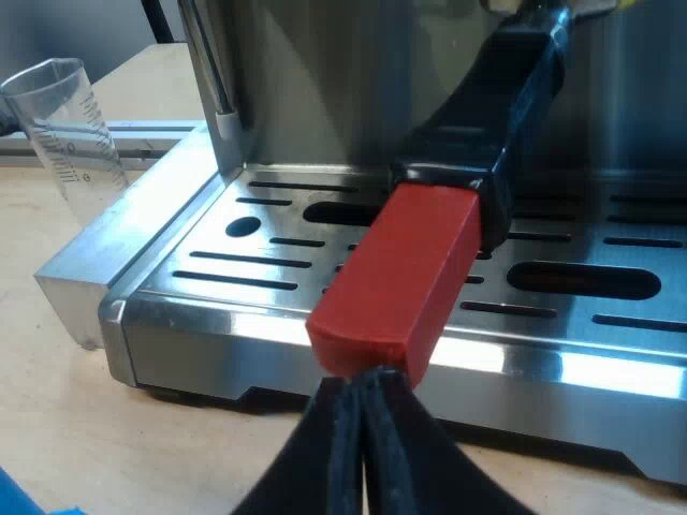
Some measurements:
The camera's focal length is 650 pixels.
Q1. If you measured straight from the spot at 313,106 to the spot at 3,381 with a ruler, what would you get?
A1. 0.233 m

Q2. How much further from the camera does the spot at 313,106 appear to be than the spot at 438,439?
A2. 0.249 m

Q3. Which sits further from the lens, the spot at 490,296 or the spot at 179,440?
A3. the spot at 179,440

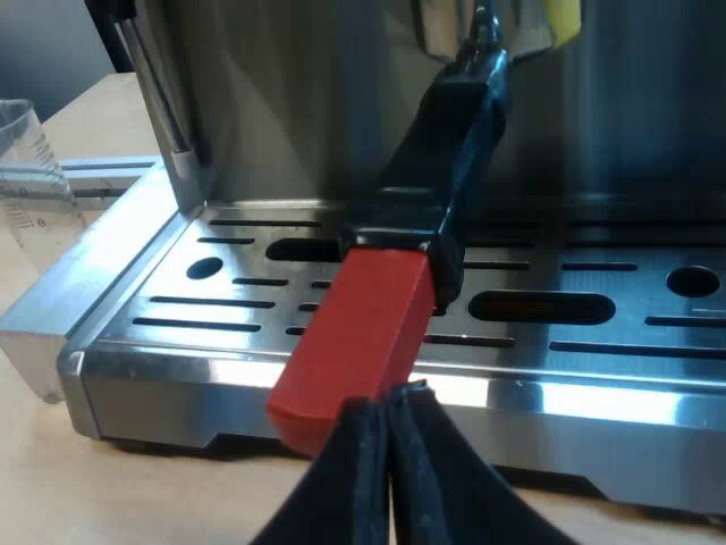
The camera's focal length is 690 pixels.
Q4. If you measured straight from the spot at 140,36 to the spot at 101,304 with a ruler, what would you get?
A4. 0.131 m

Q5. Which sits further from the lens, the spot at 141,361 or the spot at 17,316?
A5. the spot at 17,316

